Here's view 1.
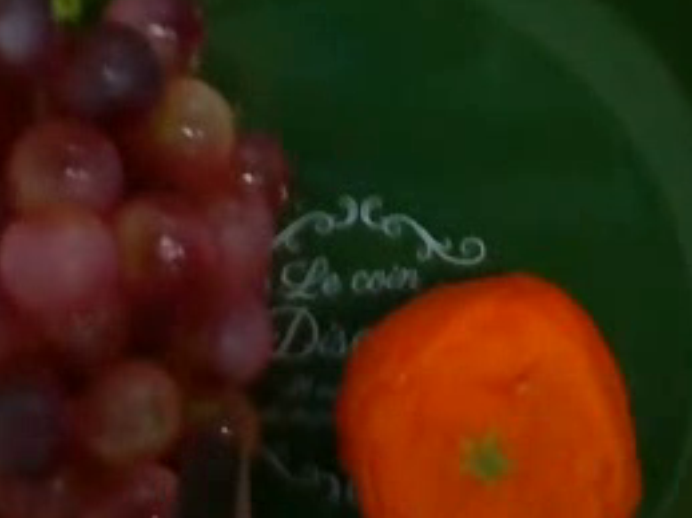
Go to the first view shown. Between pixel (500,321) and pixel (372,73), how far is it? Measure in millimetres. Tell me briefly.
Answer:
The distance separating pixel (372,73) and pixel (500,321) is roughly 71 mm.
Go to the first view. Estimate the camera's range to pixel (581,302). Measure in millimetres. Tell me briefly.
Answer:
By my estimate, pixel (581,302) is 330 mm from the camera.
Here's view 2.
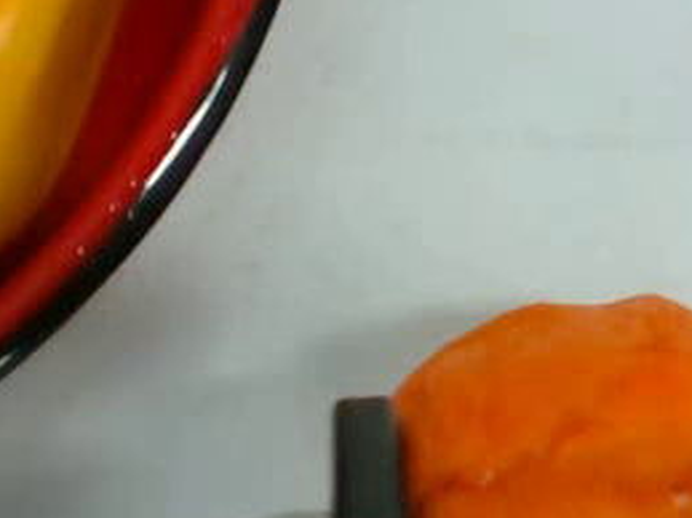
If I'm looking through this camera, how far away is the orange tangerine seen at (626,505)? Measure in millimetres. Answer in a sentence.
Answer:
In this image, the depth of the orange tangerine seen at (626,505) is roughly 166 mm.
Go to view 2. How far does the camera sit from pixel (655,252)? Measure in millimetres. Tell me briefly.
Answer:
Pixel (655,252) lies at roughly 248 mm from the camera.
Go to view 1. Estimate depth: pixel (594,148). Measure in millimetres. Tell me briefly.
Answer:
The z-distance from the camera to pixel (594,148) is 332 mm.
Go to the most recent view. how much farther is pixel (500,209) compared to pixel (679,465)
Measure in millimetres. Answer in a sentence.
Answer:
The depth offset of pixel (500,209) relative to pixel (679,465) is 82 mm.
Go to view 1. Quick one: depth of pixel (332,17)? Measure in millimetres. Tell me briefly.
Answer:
From the lens, pixel (332,17) is about 339 mm away.
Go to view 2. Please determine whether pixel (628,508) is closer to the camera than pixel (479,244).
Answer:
yes
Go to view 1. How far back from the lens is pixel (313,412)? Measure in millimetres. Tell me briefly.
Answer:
Measured from the camera, pixel (313,412) is 334 mm away.
